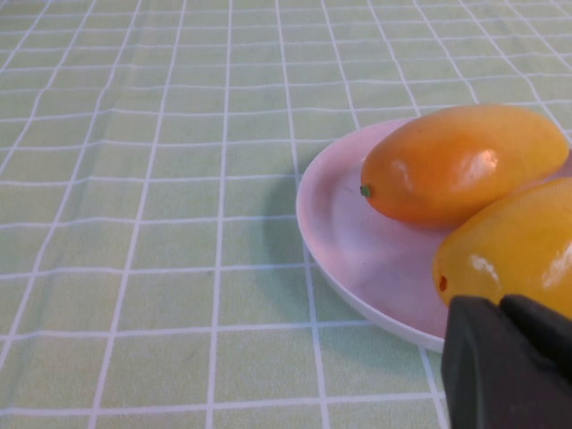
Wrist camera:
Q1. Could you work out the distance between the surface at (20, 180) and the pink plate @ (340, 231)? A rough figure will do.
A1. Close to 21 cm.

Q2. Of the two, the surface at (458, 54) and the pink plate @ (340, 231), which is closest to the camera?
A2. The pink plate @ (340, 231) is closer.

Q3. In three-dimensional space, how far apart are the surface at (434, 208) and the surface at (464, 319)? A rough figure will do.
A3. Approximately 18 cm.

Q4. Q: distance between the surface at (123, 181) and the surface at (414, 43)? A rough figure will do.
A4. About 28 cm, straight-line.

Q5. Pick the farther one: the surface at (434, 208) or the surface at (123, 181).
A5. I think the surface at (123, 181).

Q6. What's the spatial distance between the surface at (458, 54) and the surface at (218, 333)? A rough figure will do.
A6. Just about 33 cm.

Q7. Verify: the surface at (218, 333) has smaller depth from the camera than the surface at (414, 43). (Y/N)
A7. Y

